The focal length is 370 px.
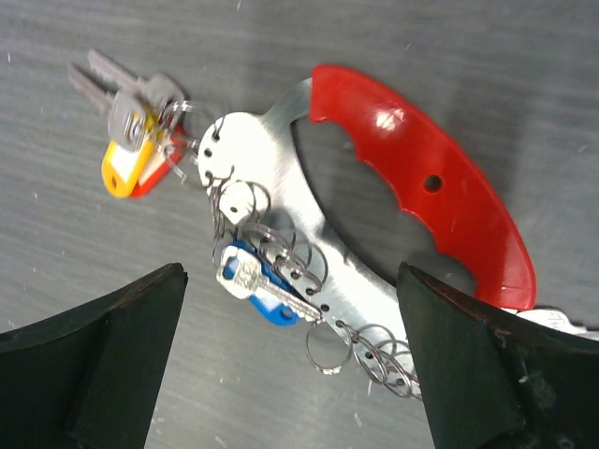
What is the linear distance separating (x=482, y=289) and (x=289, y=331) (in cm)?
8.8

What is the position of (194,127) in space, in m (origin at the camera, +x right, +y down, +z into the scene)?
(-0.043, -0.043, 0.157)

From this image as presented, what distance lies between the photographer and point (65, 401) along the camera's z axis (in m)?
0.073

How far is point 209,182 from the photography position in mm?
164

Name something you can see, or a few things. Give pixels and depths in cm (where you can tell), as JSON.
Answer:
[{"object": "keyring", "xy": [281, 158]}, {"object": "red grip", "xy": [421, 178], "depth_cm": 13.0}]

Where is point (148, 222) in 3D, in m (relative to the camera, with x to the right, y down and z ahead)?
(-0.073, -0.003, 0.183)

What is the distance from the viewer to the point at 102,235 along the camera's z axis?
19.7cm

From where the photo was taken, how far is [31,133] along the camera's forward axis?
18.9 cm

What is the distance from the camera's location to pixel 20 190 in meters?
0.206

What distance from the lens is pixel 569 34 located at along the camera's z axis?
0.107 metres

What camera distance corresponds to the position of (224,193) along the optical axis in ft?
0.533

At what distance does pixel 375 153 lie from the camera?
0.133 m

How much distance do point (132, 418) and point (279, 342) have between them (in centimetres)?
8.9

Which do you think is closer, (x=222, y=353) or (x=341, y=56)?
(x=341, y=56)

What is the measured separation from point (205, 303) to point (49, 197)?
10.6 cm

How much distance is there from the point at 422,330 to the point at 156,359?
88 millimetres

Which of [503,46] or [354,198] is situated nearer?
[503,46]

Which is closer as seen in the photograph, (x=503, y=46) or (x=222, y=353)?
(x=503, y=46)
